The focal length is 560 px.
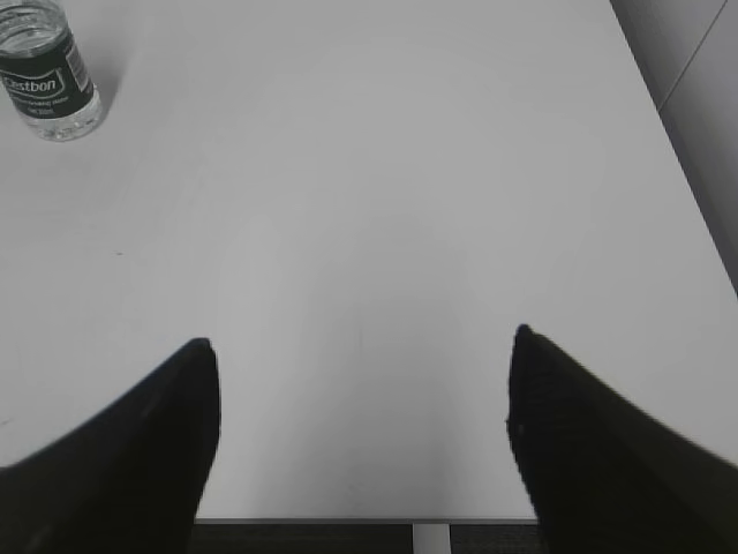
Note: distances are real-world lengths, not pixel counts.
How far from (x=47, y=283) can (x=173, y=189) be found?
104 millimetres

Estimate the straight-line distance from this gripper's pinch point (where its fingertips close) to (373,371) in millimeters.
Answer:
233

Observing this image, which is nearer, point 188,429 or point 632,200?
point 188,429

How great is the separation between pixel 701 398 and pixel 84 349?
0.38m

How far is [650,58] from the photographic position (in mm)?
578

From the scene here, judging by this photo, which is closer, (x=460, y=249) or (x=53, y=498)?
(x=53, y=498)

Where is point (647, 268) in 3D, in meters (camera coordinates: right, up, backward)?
(0.198, -0.009, -0.409)

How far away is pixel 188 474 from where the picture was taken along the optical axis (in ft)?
0.33

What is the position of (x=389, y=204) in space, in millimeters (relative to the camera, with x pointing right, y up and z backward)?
(13, 38, -425)

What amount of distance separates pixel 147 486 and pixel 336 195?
35.3 cm

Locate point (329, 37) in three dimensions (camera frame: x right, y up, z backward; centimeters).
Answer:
(-4.0, 20.6, -53.6)

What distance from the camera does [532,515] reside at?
1.017 feet

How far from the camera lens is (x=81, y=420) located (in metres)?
0.32

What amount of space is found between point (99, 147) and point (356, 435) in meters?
0.30

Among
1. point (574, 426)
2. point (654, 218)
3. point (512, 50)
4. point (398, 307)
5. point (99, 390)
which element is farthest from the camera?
point (512, 50)

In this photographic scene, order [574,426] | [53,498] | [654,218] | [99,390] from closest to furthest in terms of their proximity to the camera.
[53,498] < [574,426] < [99,390] < [654,218]

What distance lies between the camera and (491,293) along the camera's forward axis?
1.272ft

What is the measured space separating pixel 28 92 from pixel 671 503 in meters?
0.45

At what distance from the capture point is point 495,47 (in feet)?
1.79

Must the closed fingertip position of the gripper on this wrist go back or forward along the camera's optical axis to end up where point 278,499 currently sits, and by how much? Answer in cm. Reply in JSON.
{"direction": "forward", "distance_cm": 18.3}

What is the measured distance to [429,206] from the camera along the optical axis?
42.7cm

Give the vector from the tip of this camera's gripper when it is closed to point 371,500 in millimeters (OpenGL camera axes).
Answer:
(1, -107, -187)

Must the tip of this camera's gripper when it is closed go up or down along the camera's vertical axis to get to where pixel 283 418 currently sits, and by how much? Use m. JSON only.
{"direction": "down", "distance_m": 0.069}

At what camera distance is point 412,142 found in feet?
1.53

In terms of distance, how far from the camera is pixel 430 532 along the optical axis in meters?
0.32

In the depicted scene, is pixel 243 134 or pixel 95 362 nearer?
pixel 95 362

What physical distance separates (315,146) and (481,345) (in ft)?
0.68
